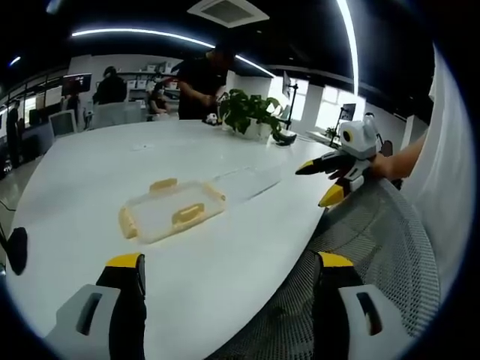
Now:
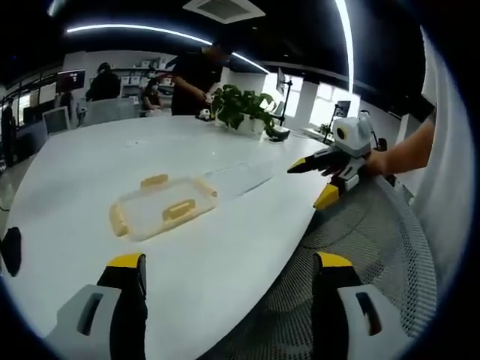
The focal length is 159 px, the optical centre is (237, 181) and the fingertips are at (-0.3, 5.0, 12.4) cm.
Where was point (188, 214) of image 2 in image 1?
[197, 218]
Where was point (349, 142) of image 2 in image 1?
[354, 145]
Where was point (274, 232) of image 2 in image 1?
[281, 237]
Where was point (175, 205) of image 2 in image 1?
[184, 208]
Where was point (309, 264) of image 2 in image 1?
[313, 266]
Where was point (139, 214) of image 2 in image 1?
[148, 217]
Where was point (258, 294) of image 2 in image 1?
[265, 297]
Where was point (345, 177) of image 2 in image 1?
[350, 178]
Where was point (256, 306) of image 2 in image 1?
[263, 309]
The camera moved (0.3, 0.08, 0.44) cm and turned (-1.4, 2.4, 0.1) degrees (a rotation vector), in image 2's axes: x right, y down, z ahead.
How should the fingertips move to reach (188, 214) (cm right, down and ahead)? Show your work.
Same point in image 1: (197, 218)
Lens distortion: small
With the camera's turn undone = (197, 218) rotated by (1.4, -2.4, -0.1) degrees = (190, 214)
Disparity in x = 190 − 188 = 2 px, too small to triangulate
Depth by eye ≈ 24.0 cm
Right of the camera ≈ -7.7 cm
Down from the camera ≈ 5.3 cm
From the fingertips = (right, down, depth) − fingertips = (-7.7, 5.3, 24.0) − (-0.3, 5.0, 12.4) = (-7.4, 0.3, 11.6) cm
Between the fingers? no
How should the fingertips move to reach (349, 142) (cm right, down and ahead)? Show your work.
Same point in image 1: (354, 145)
Lens distortion: too large to triangulate
Depth by eye ≈ 23.4 cm
Right of the camera ≈ 20.6 cm
Down from the camera ≈ -7.1 cm
From the fingertips = (right, down, depth) − fingertips = (20.6, -7.1, 23.4) − (-0.3, 5.0, 12.4) = (20.9, -12.1, 11.0) cm
Between the fingers? no
